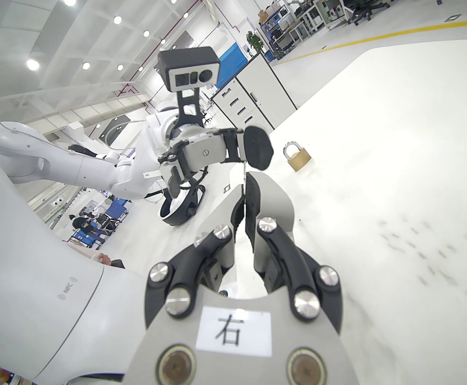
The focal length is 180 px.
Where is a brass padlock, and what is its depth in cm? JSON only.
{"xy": [300, 158], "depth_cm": 35.8}
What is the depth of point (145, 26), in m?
4.118
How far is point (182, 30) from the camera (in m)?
4.886
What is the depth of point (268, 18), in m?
4.131
